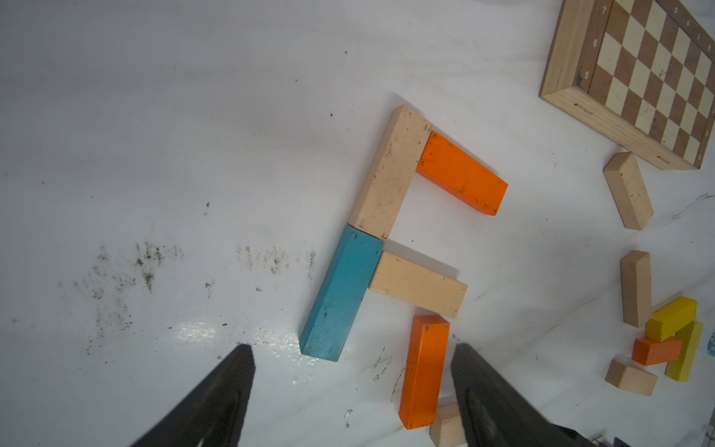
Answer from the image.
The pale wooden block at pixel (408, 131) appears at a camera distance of 7.1 inches.
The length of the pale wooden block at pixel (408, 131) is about 3.5 inches.
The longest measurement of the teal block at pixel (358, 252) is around 3.5 inches.
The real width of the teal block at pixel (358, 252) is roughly 1.2 inches.
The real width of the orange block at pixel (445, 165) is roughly 1.3 inches.
